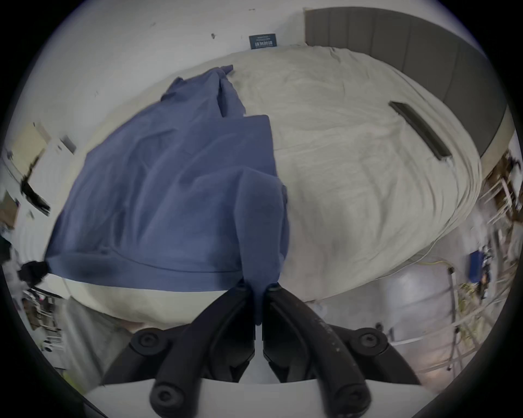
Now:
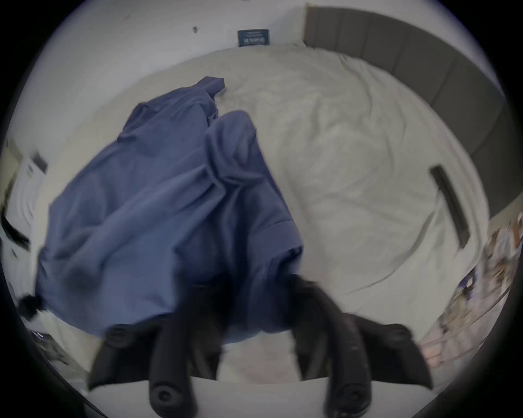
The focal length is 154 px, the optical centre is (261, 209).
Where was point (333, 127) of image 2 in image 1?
[298, 80]
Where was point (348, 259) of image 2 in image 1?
[289, 122]
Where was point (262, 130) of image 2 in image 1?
[250, 84]
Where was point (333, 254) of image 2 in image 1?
[279, 119]
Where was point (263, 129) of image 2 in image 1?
[251, 84]
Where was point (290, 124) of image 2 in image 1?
[268, 81]
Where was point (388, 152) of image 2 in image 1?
[341, 89]
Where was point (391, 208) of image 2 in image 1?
[334, 108]
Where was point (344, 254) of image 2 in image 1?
[287, 120]
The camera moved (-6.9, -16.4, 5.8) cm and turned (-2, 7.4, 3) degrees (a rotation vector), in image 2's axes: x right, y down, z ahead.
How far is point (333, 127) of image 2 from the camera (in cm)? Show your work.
In image 1: (298, 80)
Lens distortion: too large to triangulate
Estimated depth ≈ 17.7 cm
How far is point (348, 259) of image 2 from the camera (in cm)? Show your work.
In image 1: (289, 122)
Lens distortion: too large to triangulate
Estimated depth ≈ 11.8 cm
